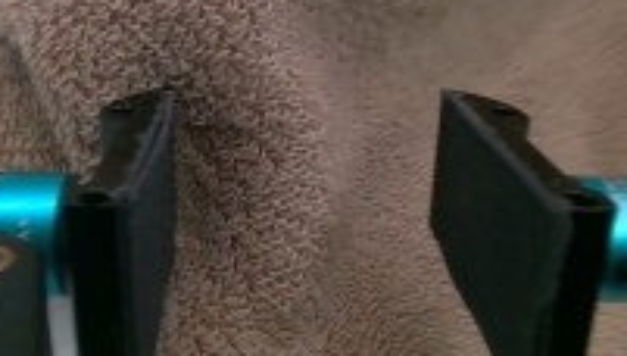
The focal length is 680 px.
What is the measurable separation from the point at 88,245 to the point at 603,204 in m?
0.053

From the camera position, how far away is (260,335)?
0.349 ft

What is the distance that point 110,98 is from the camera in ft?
0.316

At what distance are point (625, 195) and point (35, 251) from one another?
66 millimetres

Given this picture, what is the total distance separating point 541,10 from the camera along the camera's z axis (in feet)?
0.507

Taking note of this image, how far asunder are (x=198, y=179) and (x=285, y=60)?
0.023m

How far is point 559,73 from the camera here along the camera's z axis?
0.503 feet

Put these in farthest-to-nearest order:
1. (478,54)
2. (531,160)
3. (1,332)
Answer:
(478,54), (531,160), (1,332)

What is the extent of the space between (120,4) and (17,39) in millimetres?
16

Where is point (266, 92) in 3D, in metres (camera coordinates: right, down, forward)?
(-0.007, -0.013, 0.103)

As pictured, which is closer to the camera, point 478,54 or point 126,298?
point 126,298

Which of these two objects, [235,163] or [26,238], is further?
[235,163]

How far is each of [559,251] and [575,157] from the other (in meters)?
0.078

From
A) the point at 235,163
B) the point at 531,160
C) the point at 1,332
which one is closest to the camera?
the point at 1,332

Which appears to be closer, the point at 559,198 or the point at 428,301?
the point at 559,198

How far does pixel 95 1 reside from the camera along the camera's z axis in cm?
9.4

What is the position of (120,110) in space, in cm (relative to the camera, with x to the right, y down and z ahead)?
(-2.7, -0.9, 9.1)

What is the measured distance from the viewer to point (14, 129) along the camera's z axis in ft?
0.324

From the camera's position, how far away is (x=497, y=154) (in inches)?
3.34

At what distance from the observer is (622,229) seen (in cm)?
8.0

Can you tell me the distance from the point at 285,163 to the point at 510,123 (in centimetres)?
3.5

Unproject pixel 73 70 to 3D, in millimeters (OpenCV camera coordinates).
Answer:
(-35, -16, 94)

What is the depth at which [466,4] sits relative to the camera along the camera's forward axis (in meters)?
0.138
